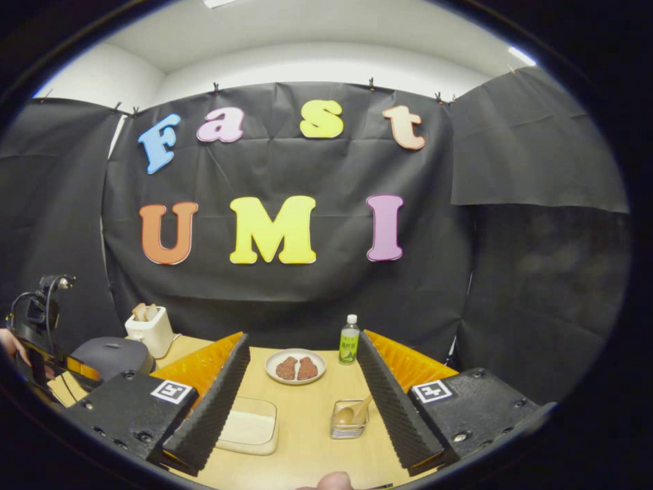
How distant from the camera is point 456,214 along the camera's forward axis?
91.5cm

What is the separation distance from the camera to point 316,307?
0.893 m

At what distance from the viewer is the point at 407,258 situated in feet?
3.027

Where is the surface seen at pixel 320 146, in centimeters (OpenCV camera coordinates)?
(-1.3, -49.4, 89.1)

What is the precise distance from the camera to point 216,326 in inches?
32.75

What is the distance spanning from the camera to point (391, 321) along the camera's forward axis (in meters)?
0.926

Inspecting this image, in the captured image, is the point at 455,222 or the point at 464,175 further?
the point at 455,222

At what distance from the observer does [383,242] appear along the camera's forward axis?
0.912m

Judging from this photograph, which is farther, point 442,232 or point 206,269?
point 442,232

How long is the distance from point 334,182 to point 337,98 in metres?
0.553

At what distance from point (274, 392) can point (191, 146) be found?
3.747 feet

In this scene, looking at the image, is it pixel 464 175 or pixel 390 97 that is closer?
pixel 464 175

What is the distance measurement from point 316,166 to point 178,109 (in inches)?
31.74

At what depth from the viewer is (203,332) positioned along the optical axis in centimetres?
82.2

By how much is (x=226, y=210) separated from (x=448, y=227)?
99.2 cm

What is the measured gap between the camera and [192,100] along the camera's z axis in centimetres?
72.6

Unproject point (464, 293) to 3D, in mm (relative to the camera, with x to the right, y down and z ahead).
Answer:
(687, 259, 906)

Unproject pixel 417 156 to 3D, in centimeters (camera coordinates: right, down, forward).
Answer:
(45.1, -48.1, 92.9)

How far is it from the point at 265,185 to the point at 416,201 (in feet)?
2.177

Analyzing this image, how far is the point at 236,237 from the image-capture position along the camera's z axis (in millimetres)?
857

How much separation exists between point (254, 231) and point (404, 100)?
3.808 feet
